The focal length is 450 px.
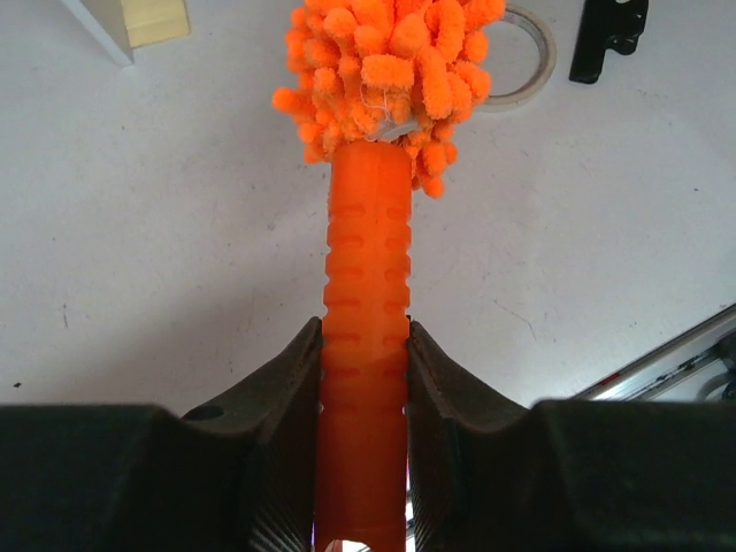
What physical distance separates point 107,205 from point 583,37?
1.271 feet

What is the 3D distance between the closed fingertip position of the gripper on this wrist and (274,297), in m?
0.18

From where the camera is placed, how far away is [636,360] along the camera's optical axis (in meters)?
0.30

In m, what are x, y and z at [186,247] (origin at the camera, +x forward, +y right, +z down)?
(0.331, -0.133, -0.020)

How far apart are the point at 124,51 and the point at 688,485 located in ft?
1.43

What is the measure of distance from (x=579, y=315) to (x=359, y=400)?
0.767 feet

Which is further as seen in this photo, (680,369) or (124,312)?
(124,312)

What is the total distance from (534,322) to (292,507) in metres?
0.26

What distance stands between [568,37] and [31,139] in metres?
0.43

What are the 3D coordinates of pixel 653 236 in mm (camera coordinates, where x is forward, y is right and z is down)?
(314, 200, -27)

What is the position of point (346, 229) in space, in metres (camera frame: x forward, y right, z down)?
(0.131, -0.006, -0.013)

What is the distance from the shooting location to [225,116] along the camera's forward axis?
1.158 ft

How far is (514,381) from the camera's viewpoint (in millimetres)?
299

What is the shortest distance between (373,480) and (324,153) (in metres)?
0.10

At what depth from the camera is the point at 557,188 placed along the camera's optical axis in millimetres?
325

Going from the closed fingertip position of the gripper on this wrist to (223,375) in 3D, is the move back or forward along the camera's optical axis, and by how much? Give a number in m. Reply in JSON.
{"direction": "forward", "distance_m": 0.160}

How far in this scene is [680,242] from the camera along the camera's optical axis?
31.2 cm

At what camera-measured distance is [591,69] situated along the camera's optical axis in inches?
13.27

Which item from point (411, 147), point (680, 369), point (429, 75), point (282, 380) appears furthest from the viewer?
point (680, 369)

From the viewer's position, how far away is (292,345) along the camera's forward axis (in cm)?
11.8

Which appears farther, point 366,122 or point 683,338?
point 683,338

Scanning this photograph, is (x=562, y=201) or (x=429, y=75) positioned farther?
(x=562, y=201)

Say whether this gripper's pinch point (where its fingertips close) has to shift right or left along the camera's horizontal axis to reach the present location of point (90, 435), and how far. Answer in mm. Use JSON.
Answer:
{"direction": "left", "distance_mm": 19}

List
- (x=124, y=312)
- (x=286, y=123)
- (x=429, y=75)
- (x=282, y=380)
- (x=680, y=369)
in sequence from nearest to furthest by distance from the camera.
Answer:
(x=282, y=380) → (x=429, y=75) → (x=680, y=369) → (x=124, y=312) → (x=286, y=123)

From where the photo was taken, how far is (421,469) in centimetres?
9.1

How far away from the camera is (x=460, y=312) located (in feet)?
1.02

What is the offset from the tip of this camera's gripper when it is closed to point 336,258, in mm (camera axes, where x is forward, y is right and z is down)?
(-18, -8, -23)
